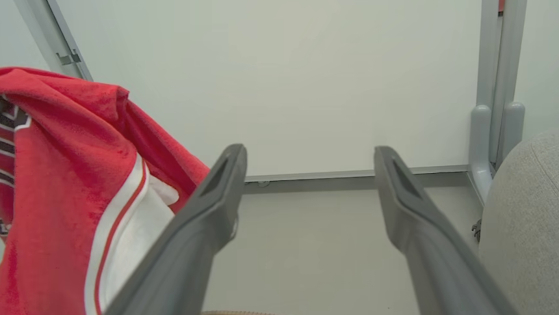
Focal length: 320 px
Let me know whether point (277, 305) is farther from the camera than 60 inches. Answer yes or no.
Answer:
No
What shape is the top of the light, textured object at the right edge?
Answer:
Rounded, like a curve
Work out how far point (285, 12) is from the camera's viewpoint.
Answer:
~25.8 inches
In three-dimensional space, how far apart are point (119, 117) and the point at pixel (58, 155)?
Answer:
~1.9 inches
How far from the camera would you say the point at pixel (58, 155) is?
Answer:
~8.2 inches
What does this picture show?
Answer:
Two grey gripper fingers reach into view in front of a plain pale panel, with a piece of patterned fabric on the left and a rounded, textured light-coloured object on the right.
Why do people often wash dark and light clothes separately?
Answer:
Dye from dark clothes can run and stain the lighter ones.
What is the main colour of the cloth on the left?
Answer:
Red
